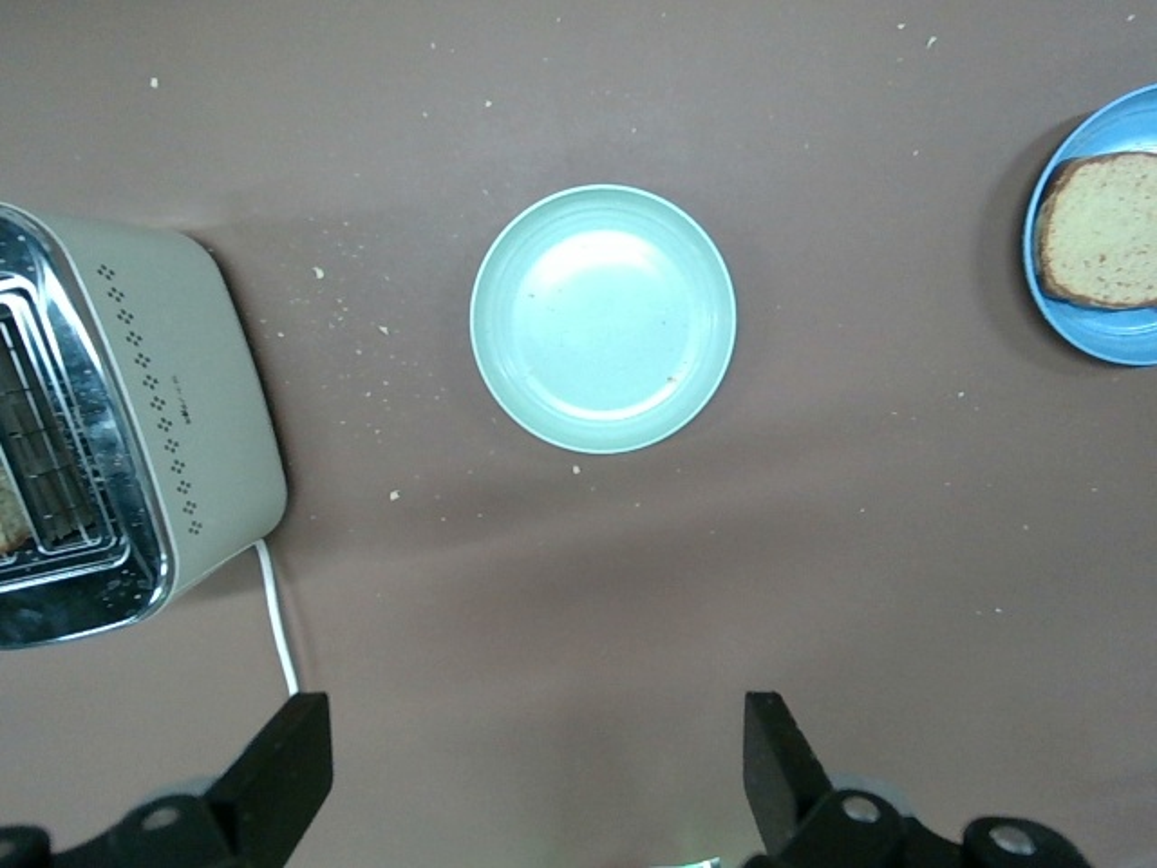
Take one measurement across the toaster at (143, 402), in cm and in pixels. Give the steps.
Actual size ~ 24.8 cm
Edges: (143, 230), (143, 617)
Size in the image = 617 - 230 = 387 px
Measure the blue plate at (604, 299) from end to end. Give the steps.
Actual size ~ 19.8 cm
Edges: (509, 413), (697, 225)
Size in the image = sqrt((697 - 509)**2 + (413 - 225)**2) = 266 px
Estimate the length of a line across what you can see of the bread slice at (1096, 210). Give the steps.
Actual size ~ 10.5 cm
Edges: (1096, 158), (1096, 306)
Size in the image = 306 - 158 = 148 px
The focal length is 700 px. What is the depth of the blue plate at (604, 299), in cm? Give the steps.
Depth = focal length * actual size / size in the image = 700 * 19.8 / 266 = 52.1 cm
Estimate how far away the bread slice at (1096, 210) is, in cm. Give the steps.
Depth = focal length * actual size / size in the image = 700 * 10.5 / 148 = 49.7 cm
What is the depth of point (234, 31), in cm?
50.8
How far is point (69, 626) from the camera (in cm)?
40.8
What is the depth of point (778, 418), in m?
0.561
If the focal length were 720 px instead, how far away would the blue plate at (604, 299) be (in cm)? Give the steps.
Depth = focal length * actual size / size in the image = 720 * 19.8 / 266 = 53.6 cm
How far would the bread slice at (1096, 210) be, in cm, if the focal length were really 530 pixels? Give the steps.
Depth = focal length * actual size / size in the image = 530 * 10.5 / 148 = 37.6 cm
